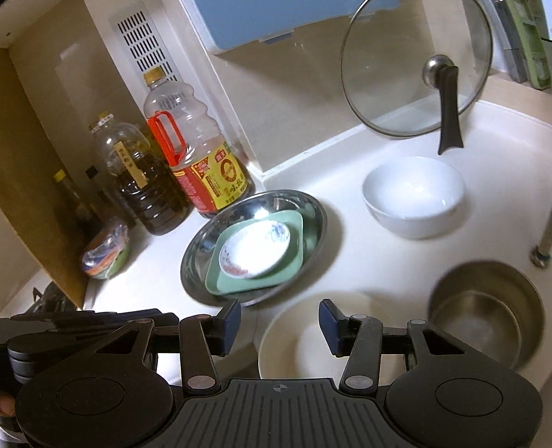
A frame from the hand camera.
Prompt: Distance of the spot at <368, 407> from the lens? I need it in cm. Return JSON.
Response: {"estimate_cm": 4.5}

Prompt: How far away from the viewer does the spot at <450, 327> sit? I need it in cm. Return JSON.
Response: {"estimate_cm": 20.4}

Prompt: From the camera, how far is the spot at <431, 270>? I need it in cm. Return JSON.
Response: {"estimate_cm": 26.1}

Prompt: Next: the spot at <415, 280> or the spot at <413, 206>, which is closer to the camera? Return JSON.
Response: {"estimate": "spot at <415, 280>"}

